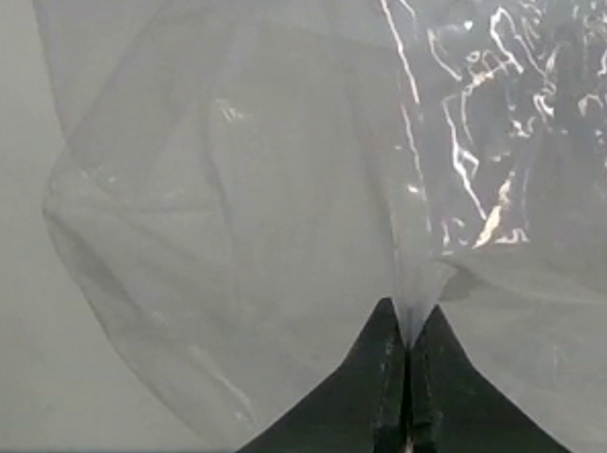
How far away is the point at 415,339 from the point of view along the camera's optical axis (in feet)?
0.403

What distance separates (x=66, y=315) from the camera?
41.7 centimetres

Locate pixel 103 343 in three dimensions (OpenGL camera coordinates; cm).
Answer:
(-9.5, -5.7, -40.3)

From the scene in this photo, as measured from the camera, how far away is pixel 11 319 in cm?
42.3

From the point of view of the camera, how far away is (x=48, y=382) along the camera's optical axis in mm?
397

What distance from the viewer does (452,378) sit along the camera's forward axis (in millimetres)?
103

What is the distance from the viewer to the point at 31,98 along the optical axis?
1.693 feet

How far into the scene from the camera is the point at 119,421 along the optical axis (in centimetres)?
37.7

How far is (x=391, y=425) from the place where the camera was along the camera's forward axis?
0.289ft

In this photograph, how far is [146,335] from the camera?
1.310 ft
